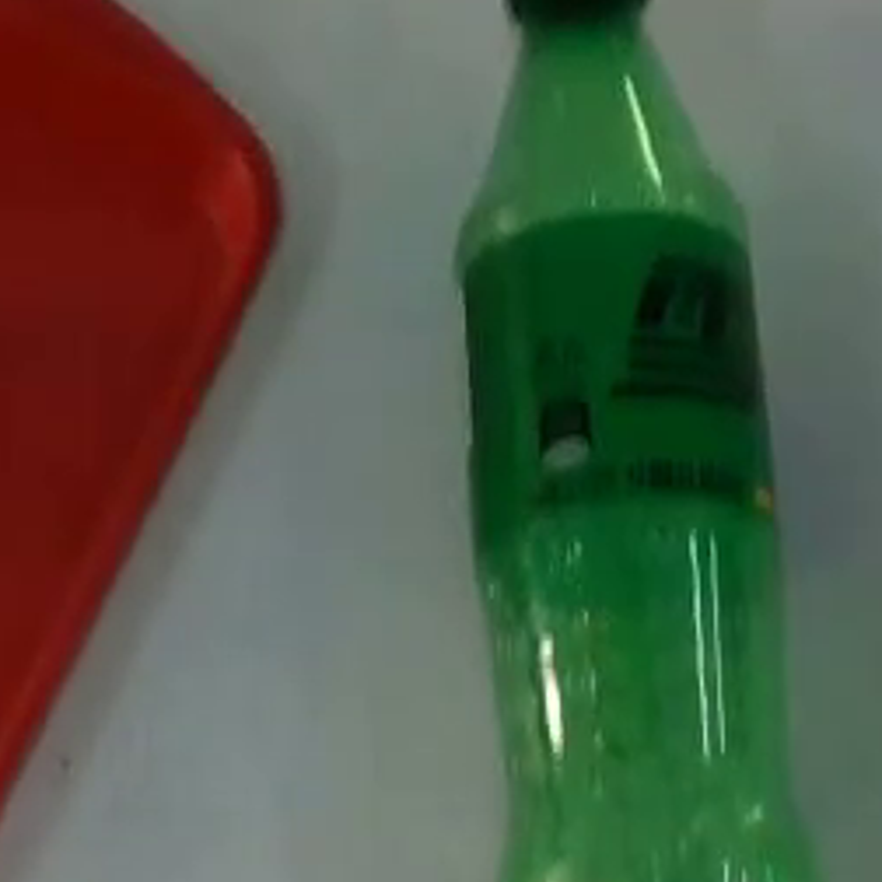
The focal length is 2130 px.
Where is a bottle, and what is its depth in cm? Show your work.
Pixel: (659, 880)
Edge pixels: (472, 495), (773, 476)
Span in the image = sqrt((773 - 472)**2 + (495 - 476)**2) = 302 px
Actual span ~ 5.7 cm
Depth = focal length * actual span / span in the image = 2130 * 5.7 / 302 = 40.2 cm
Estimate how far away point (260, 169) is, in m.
0.465
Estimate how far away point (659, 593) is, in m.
0.384
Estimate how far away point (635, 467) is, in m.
0.389
